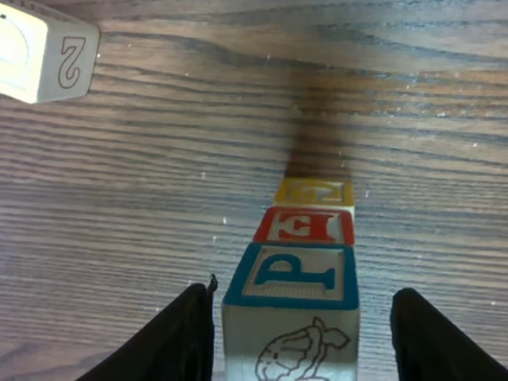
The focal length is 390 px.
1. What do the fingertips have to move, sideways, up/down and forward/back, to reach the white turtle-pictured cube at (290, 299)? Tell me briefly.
About 0 centimeters to the left, 1 centimeter up and 1 centimeter back.
